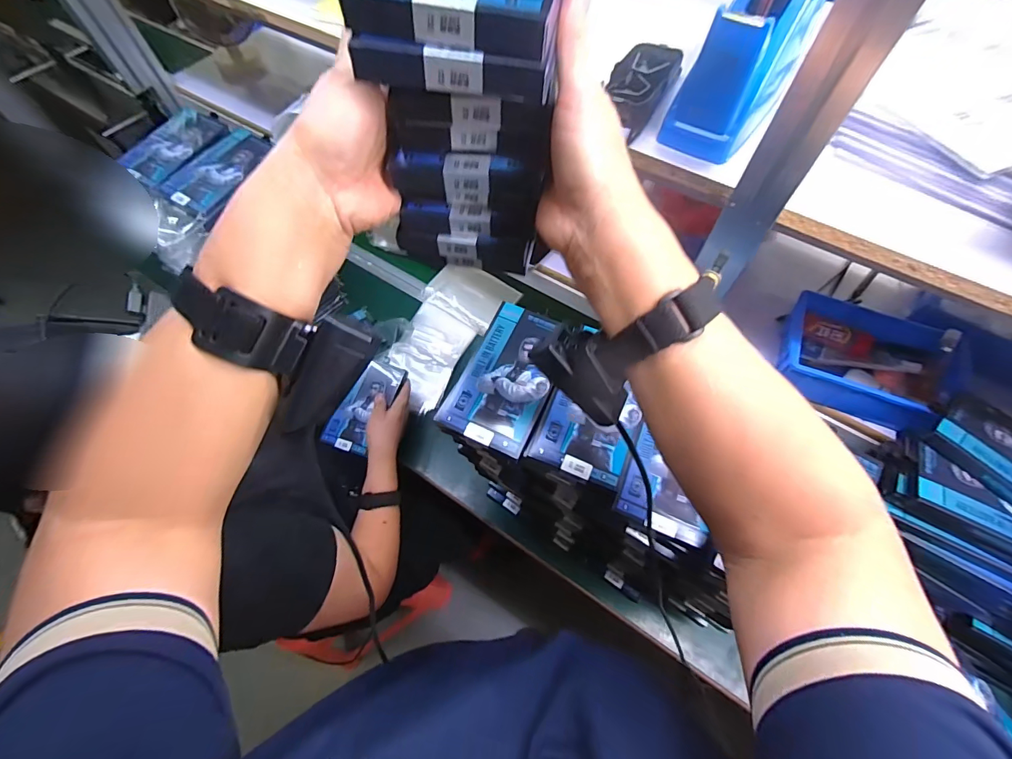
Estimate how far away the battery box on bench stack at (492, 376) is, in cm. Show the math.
Edges: (536, 314), (476, 444)
Actual span: about 15.8 cm
Span in pixels = sqrt((536 - 476)^2 + (444 - 314)^2) = 143 px
Focal length: about 430 px
Distance from the camera = focal length * actual span / span in pixels = 430 * 15.8 / 143 = 47.5 cm
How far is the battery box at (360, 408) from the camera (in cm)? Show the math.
Edges: (387, 363), (340, 450)
Actual span: about 17.3 cm
Span in pixels = sqrt((387 - 340)^2 + (450 - 363)^2) = 99 px
Distance from the camera = focal length * actual span / span in pixels = 430 * 17.3 / 99 = 75.1 cm
